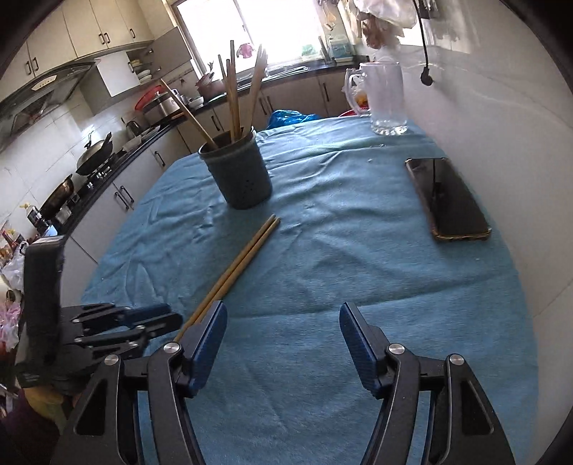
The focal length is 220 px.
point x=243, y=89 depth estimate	114.4 cm
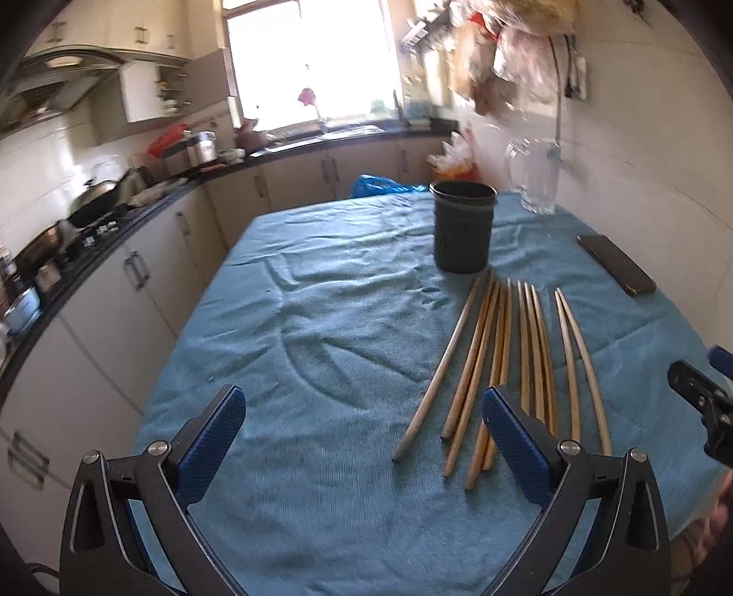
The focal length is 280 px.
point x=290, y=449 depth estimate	18.6 cm
